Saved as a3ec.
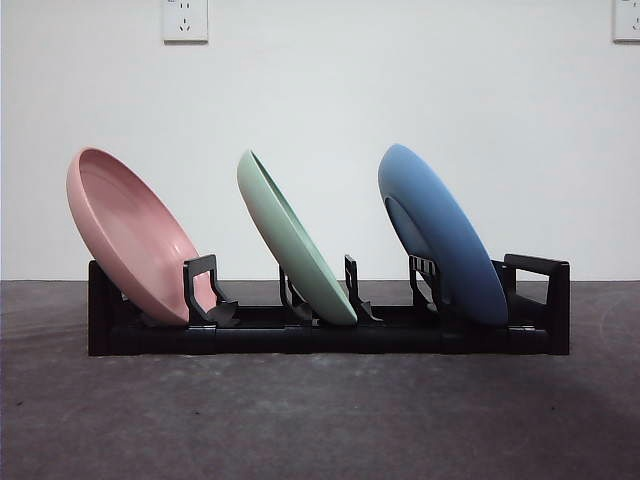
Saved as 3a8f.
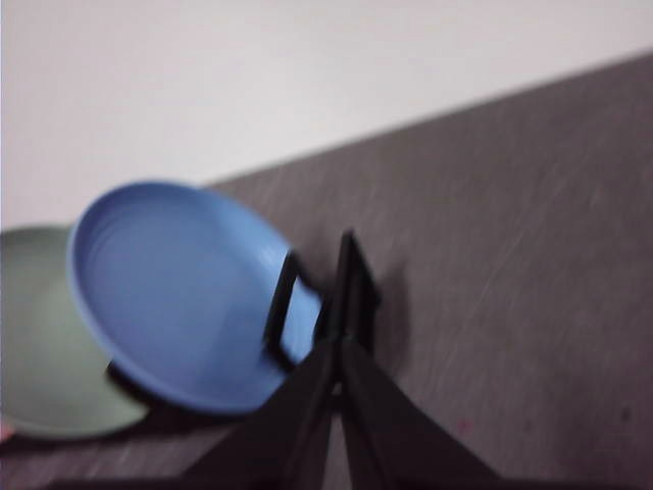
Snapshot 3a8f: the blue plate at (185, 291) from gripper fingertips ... 26 cm
